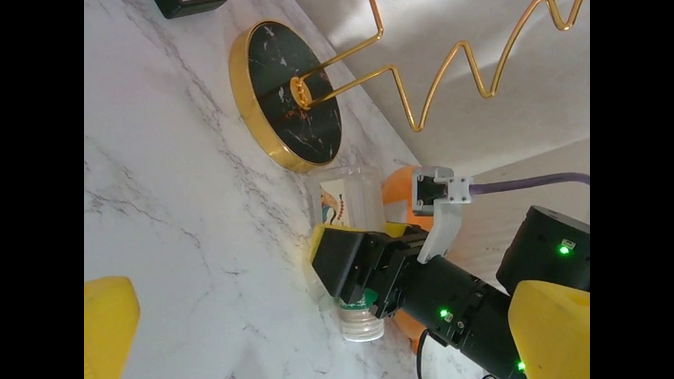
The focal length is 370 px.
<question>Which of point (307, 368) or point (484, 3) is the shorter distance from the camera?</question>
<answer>Point (307, 368)</answer>
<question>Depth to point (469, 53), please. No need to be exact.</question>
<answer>30 cm</answer>
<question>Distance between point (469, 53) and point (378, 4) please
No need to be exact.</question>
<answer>22 cm</answer>
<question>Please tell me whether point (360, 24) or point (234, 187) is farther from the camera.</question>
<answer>Point (360, 24)</answer>
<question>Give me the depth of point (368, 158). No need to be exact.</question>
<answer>52 cm</answer>
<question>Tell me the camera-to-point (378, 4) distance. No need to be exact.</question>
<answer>47 cm</answer>
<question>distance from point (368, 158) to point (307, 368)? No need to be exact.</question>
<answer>30 cm</answer>
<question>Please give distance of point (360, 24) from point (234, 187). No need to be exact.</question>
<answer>32 cm</answer>
